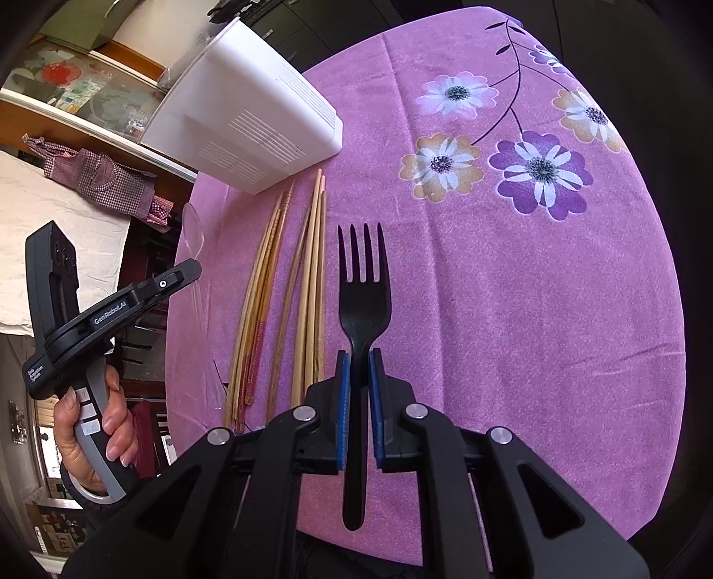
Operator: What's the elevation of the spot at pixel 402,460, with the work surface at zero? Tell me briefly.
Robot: Its height is 90 millimeters.
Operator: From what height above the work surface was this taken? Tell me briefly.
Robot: The camera is at 161 millimeters.
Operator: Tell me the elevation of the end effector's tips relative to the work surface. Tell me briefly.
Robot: I'd estimate 46 millimeters.
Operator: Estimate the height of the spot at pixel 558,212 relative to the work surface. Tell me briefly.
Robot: It's 0 millimeters up.
